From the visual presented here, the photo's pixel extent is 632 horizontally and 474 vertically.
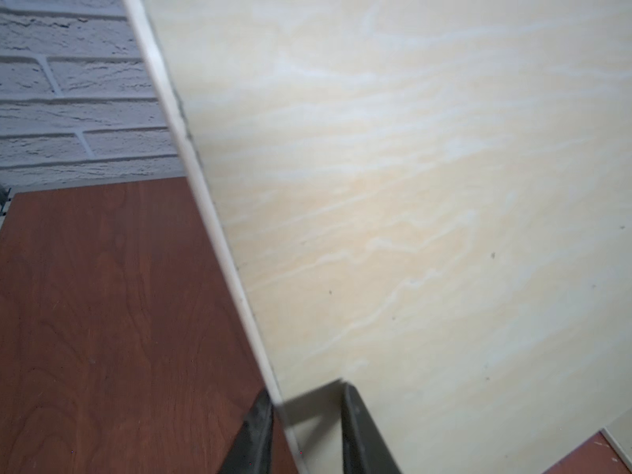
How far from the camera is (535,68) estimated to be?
7.2 centimetres

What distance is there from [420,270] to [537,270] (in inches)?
2.21

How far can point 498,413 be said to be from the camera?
0.13 metres

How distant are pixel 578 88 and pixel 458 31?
4.7 centimetres

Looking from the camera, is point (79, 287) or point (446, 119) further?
point (79, 287)

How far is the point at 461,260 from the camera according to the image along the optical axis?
0.09 meters

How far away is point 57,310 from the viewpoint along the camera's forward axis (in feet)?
1.01

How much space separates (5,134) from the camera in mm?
366

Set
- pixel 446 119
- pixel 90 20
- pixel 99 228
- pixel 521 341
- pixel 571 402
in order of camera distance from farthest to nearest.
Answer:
pixel 99 228 > pixel 90 20 > pixel 571 402 > pixel 521 341 > pixel 446 119

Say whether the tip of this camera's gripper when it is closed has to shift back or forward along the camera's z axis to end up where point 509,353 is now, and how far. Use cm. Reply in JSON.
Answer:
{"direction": "forward", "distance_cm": 2.0}

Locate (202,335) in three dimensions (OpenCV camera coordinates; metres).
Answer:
(-0.138, 0.113, 0.315)

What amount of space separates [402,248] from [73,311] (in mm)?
404

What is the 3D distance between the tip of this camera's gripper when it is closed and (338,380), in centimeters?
2.1

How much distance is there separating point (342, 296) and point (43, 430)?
0.36 meters

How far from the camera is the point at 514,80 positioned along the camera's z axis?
7.1 cm

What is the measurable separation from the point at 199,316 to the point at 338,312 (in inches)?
12.15

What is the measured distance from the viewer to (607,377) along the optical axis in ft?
0.54

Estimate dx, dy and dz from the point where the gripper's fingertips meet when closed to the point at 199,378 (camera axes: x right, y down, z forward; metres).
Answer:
(-0.128, 0.094, 0.194)

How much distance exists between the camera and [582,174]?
0.303 ft

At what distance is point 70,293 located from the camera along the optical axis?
0.32m

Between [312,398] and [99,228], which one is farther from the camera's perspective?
[99,228]

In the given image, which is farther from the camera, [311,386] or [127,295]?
[127,295]

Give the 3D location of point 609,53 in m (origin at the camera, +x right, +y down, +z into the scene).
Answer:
(0.085, -0.050, 0.081)

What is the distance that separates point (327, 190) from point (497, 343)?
0.10 meters

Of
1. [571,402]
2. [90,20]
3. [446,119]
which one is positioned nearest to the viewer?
[446,119]

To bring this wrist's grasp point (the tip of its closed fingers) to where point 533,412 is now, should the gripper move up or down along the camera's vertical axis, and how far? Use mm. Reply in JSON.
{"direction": "down", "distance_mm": 35}

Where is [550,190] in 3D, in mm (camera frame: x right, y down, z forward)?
(77, -14, 89)
